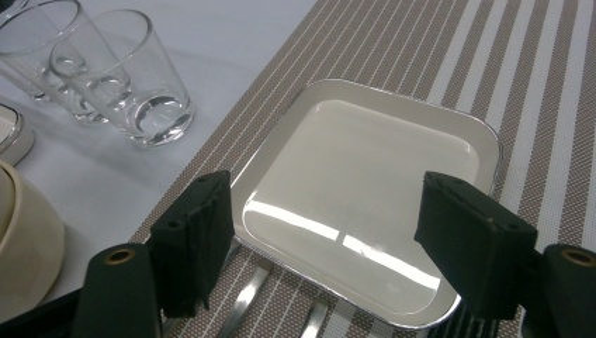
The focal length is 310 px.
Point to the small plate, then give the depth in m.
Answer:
[366,196], 0.211 m

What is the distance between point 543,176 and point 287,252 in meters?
0.18

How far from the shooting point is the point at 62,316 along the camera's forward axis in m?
0.06

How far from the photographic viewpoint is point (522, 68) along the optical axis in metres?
0.25

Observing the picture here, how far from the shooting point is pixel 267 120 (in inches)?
10.29

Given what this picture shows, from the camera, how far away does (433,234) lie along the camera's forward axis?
3.65 inches

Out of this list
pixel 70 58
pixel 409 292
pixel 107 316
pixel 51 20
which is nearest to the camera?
pixel 107 316

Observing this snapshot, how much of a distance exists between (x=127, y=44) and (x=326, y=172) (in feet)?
0.63

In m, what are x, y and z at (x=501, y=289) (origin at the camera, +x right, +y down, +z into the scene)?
(0.048, 0.028, 0.072)

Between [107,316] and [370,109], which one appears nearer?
[107,316]

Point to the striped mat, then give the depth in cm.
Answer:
(435, 64), 26.7 cm

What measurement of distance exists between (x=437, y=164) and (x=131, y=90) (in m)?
0.22

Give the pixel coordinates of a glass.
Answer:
[127, 78]

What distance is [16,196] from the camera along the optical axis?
0.17m

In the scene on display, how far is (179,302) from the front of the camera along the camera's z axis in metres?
0.07

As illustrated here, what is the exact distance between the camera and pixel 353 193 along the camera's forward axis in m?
0.21

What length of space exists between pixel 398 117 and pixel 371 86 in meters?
0.04

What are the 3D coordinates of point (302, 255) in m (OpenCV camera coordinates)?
(0.004, 0.055, 0.196)

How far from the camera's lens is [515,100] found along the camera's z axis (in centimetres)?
23.6

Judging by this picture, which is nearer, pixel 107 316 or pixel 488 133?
pixel 107 316
